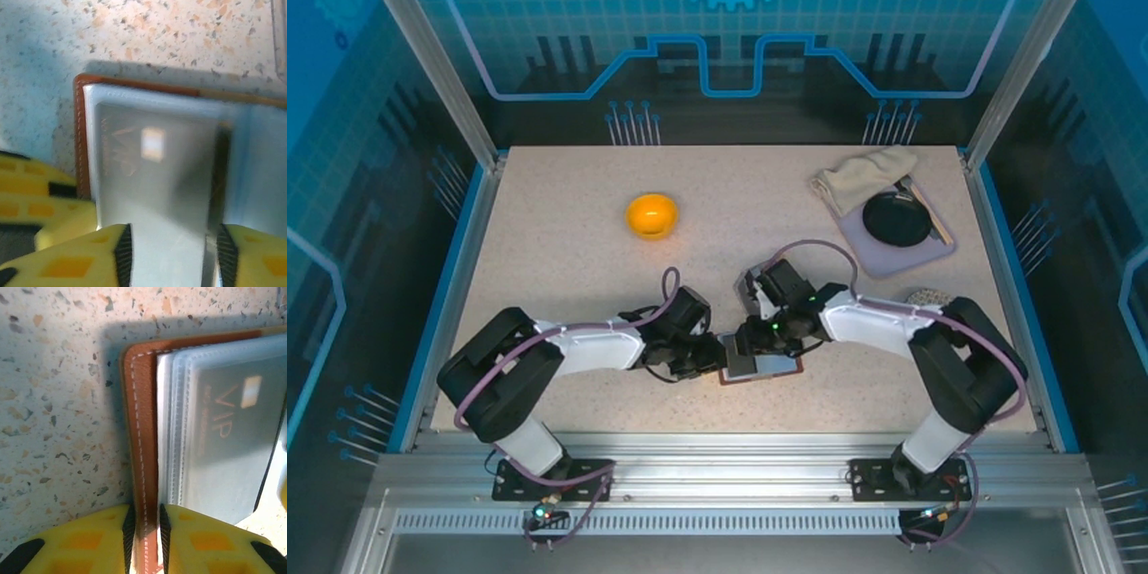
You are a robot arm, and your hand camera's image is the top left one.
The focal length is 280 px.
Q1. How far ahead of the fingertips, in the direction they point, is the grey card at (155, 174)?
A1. Approx. 2.1 cm.

